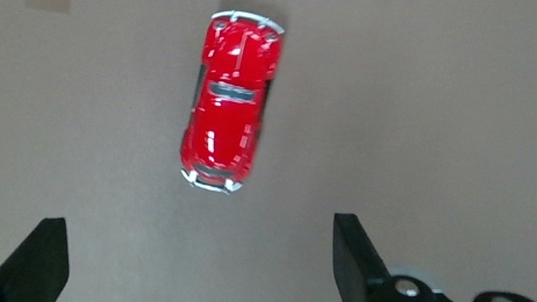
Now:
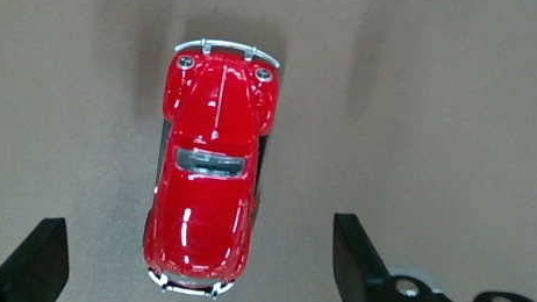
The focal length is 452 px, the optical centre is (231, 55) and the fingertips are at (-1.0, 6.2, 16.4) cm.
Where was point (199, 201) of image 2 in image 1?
[222, 118]
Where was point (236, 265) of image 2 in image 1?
[242, 167]
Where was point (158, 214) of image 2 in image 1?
[194, 128]
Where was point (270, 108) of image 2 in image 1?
[274, 61]
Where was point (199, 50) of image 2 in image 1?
[228, 18]
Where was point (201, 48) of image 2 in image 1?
[230, 17]
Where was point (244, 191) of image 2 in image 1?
[253, 113]
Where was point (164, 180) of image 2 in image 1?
[199, 106]
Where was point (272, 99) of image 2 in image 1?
[277, 55]
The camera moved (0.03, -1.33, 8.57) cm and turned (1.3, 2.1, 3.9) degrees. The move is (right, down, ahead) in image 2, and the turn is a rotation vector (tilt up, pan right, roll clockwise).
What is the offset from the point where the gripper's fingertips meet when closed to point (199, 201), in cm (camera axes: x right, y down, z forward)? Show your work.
In image 1: (222, 118)
Lens distortion: small
Without the rotation = (222, 118) rotated by (-1.3, -2.1, -3.9) degrees = (210, 130)
Shift in y = 130 − 201 = -71 px
Pixels from centre = 130 − 55 = 75 px
Depth = (focal length × move down − pixels from centre × move ahead) / shift = (452 × (-1.33) − 75 × 8.57) / (-71) = (-601.16 − 642.75) / (-71) = -1243.91 / (-71) = 17.5 cm
Right of the camera = (x − centre x) × depth / focal length = (199 − 231) × 17.5 / 452 = -1.2 cm
Down from the camera = (y − centre y) × depth / focal length = (201 − 55) × 17.5 / 452 = 5.7 cm
Offset = (right, down, depth) − fingertips = (-1.2, 5.7, 17.5) − (-1.0, 6.2, 16.4) = (-0.2, -0.5, 1.1) cm
Between the fingers? maybe
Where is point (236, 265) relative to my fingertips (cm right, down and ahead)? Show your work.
In image 1: (242, 167)
Lens distortion: small
Without the rotation = (242, 167) rotated by (-1.3, -2.1, -3.9) degrees = (233, 177)
Shift in y = 177 − 265 = -88 px
Pixels from centre = 177 − 55 = 122 px
Depth = (focal length × move down − pixels from centre × move ahead) / shift = (452 × (-1.33) − 122 × 8.57) / (-88) = (-601.16 − 1045.54) / (-88) = -1646.7 / (-88) = 18.7 cm
Right of the camera = (x − centre x) × depth / focal length = (236 − 231) × 18.7 / 452 = 0.2 cm
Down from the camera = (y − centre y) × depth / focal length = (265 − 55) × 18.7 / 452 = 8.7 cm
Offset = (right, down, depth) − fingertips = (0.2, 8.7, 18.7) − (-1.0, 6.2, 16.4) = (1.2, 2.5, 2.3) cm
Between the fingers? no
